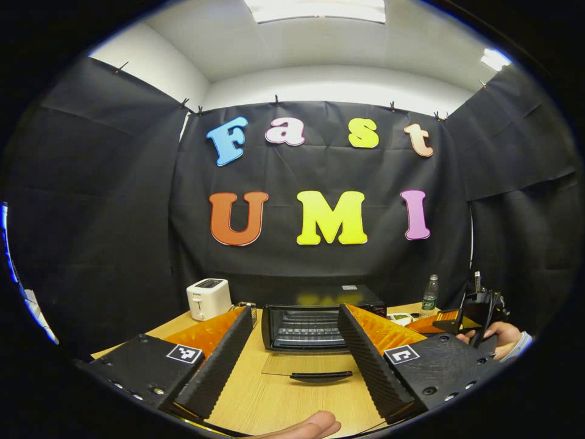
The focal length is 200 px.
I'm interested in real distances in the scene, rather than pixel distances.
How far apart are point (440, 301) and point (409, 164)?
2.985 ft

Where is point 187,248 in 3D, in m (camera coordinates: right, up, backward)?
(-0.549, -0.168, -0.900)

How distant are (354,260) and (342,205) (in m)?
0.30

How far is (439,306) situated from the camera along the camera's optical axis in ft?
2.51

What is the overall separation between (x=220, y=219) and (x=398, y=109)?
1343 millimetres

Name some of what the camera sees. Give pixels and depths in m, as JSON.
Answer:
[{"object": "black electric oven", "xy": [314, 317], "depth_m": 0.619}, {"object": "white toaster", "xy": [208, 299], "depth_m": 0.587}]

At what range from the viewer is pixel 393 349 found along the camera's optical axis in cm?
6.4

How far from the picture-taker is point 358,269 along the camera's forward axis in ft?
2.77

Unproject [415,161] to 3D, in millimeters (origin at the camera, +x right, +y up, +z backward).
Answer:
(696, 379, -908)

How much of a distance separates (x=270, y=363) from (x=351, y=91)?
5.569 feet

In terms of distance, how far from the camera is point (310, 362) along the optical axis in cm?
39.1

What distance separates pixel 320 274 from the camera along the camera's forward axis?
850mm

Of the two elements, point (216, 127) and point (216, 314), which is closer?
point (216, 314)

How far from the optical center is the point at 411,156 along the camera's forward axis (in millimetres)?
909

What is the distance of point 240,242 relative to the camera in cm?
90.3

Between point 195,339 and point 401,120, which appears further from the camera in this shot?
point 401,120

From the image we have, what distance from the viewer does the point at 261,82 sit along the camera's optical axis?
1.15m

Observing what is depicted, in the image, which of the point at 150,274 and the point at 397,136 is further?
the point at 397,136
